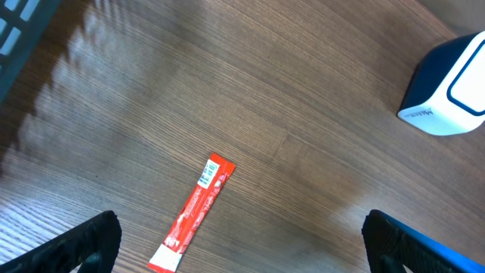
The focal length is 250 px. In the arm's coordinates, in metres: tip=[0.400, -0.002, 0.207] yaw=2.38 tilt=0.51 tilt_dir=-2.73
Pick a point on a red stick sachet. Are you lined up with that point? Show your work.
Red stick sachet: at (220, 167)
Spot straight below the gripper: (204, 165)
Offset right in the image ≈ 0.020 m
Offset up in the image ≈ -0.002 m
Image right, in the arm's axes = (cos(yaw), sin(yaw)) = (cos(2.38), sin(2.38)) = (-0.724, 0.690)
Image up, in the arm's axes = (-sin(yaw), cos(yaw)) = (-0.690, -0.724)
Move = offset right × image right + offset up × image up = 0.020 × (-0.724, 0.690) + (-0.002) × (-0.690, -0.724) = (-0.013, 0.015) m
New position = tip + move = (0.400, -0.002) + (-0.013, 0.015) = (0.387, 0.013) m
Distance to move = √((-0.013)² + 0.015²) = 0.01985 m
Lined up (within 0.02 m)? 0.01985 < 0.02, so yes
